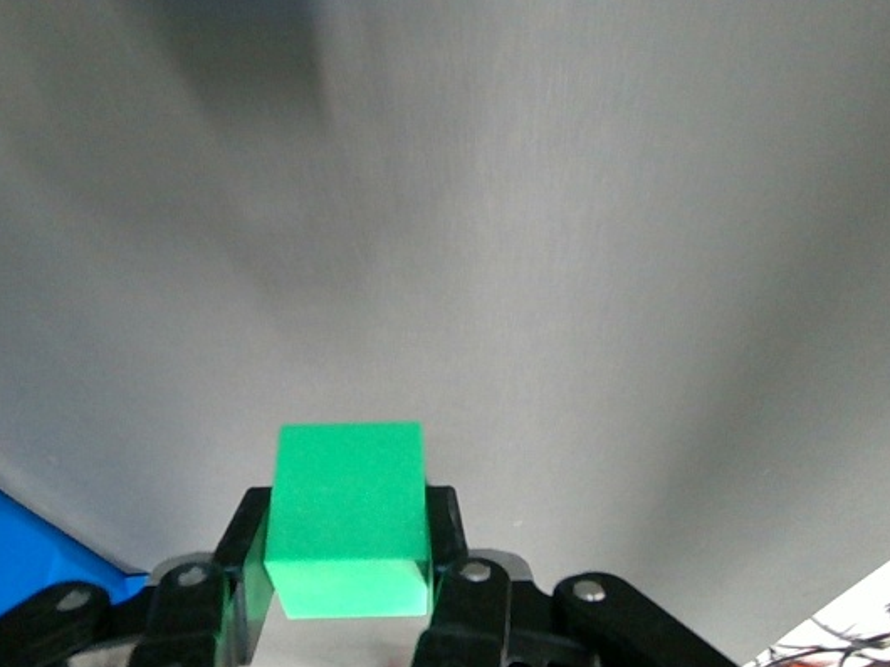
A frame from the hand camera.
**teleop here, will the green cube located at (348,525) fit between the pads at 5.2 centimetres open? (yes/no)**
Yes.

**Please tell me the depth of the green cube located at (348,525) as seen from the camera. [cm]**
13.9 centimetres.

